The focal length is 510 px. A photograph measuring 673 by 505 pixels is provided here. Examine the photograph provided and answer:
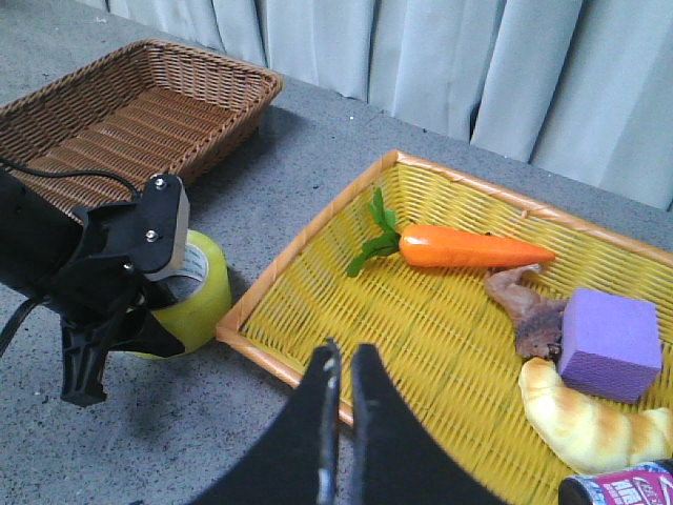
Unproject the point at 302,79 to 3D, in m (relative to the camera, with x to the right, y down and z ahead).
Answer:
(-0.058, -0.245, 0.779)

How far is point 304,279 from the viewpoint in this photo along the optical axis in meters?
0.448

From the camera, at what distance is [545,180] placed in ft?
2.060

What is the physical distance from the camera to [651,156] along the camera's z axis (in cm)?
56.5

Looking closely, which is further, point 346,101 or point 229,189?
point 346,101

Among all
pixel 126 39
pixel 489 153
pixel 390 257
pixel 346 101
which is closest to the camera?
pixel 390 257

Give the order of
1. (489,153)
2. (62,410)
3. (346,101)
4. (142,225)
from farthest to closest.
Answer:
(346,101) > (489,153) > (62,410) > (142,225)

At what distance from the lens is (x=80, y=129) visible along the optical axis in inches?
25.39

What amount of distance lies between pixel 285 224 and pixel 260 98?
161mm

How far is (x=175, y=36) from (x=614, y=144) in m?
0.694

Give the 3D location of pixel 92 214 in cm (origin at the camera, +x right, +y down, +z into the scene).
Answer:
(-16.2, -1.8, 33.7)

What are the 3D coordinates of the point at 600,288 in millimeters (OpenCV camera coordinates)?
(236, 43, 471)

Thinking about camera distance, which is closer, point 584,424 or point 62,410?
point 584,424

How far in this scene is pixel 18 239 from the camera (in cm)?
28.5

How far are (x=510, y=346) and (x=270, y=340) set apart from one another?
207 millimetres

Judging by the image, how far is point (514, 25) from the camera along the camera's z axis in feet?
1.793

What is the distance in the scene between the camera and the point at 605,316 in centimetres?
40.1

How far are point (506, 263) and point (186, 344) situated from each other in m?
0.291

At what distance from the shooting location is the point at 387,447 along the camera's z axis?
2.89 inches

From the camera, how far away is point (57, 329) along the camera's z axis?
17.88 inches

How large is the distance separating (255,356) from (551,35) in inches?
17.60

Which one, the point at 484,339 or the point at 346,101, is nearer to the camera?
the point at 484,339

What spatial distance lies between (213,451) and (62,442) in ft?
0.370
